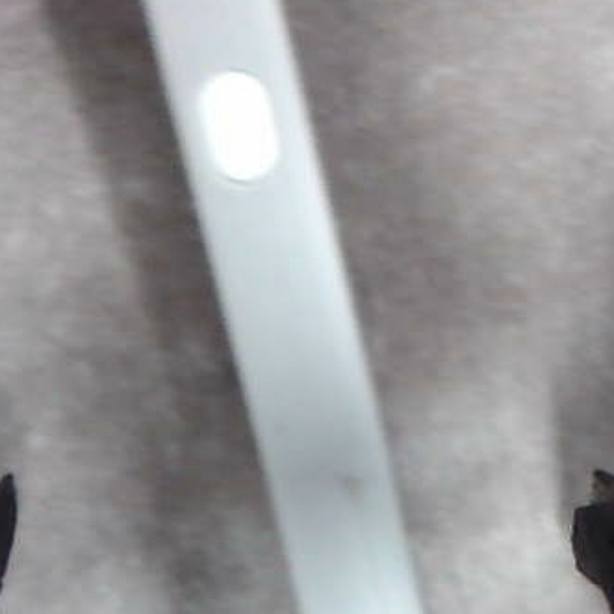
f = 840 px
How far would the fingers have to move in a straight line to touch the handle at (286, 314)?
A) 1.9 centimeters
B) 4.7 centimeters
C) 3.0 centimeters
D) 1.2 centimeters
C
